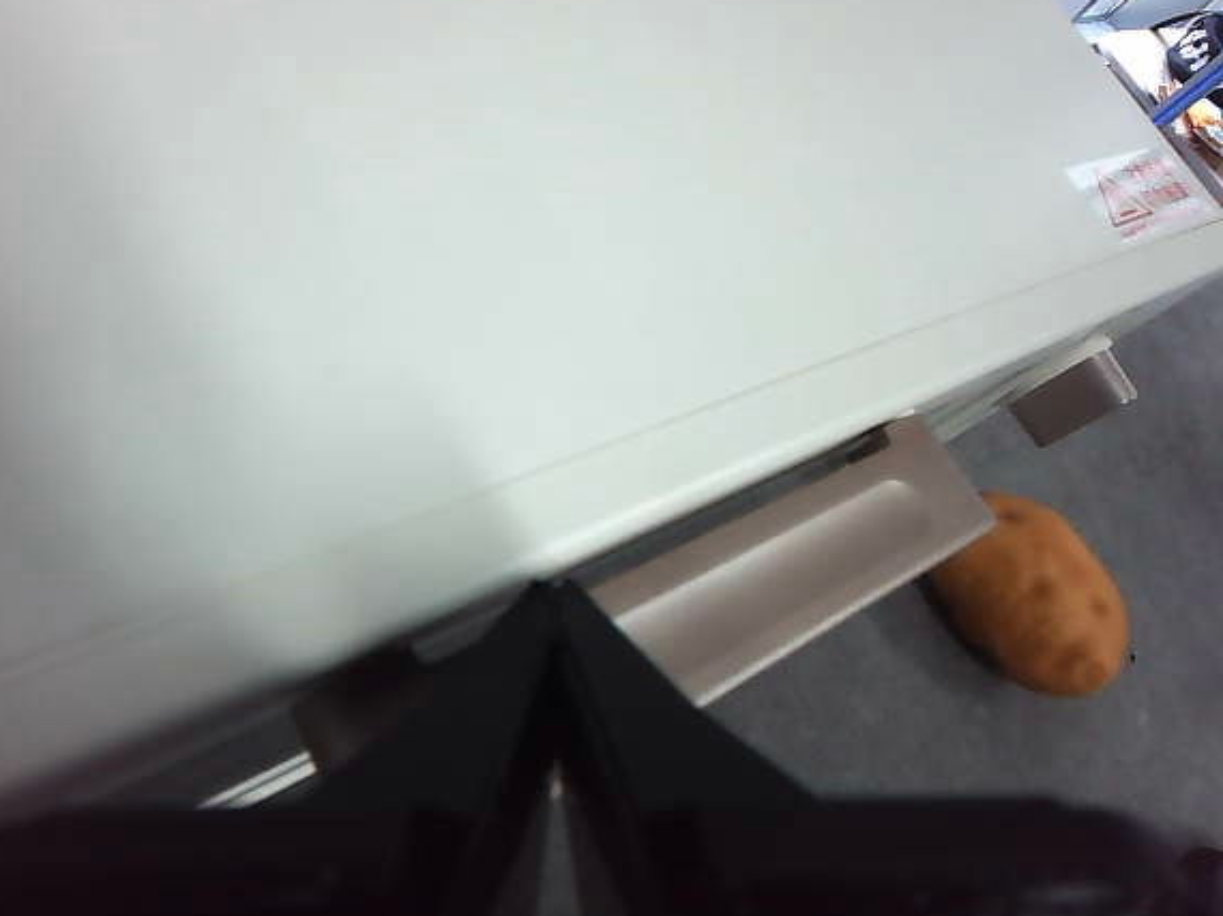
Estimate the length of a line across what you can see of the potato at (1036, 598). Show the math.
True span ≈ 6.2 cm
Edge pixels: (988, 655), (1085, 543)
Apparent span = √((1085 - 988)² + (655 - 543)²) = 148 px
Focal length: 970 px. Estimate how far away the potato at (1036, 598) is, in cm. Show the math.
Distance from the camera = focal length × true span / apparent span = 970 × 6.2 / 148 = 40.6 cm
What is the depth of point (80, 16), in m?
0.138
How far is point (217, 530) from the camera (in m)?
0.113
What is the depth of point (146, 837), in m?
0.055
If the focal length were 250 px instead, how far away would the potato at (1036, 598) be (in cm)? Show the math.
Distance from the camera = focal length × true span / apparent span = 250 × 6.2 / 148 = 10.5 cm
